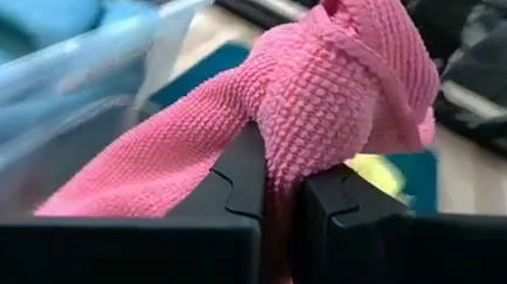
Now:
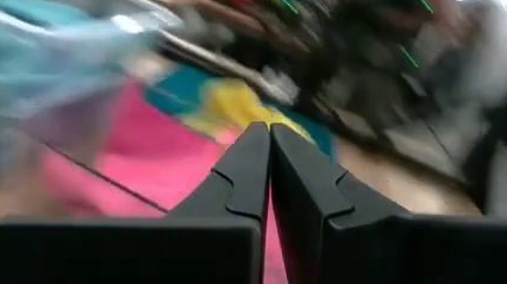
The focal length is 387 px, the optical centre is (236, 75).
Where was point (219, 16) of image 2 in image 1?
out of view
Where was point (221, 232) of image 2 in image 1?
on the gripper
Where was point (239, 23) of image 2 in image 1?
out of view
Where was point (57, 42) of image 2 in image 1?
out of view
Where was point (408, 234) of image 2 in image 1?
on the gripper
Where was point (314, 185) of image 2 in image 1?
on the gripper
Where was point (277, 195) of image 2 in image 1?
on the gripper
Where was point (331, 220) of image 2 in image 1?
on the gripper
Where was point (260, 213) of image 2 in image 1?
on the gripper
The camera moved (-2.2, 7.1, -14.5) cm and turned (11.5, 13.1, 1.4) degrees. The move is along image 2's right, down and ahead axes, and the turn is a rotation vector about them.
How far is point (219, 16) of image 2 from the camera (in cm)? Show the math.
Match in image 1: out of view, so can't triangulate
Depth by eye ≈ 192.5 cm
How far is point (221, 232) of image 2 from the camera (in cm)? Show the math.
Match in image 1: it moves with the camera, so can't triangulate
Depth by eye ≈ 3.5 cm
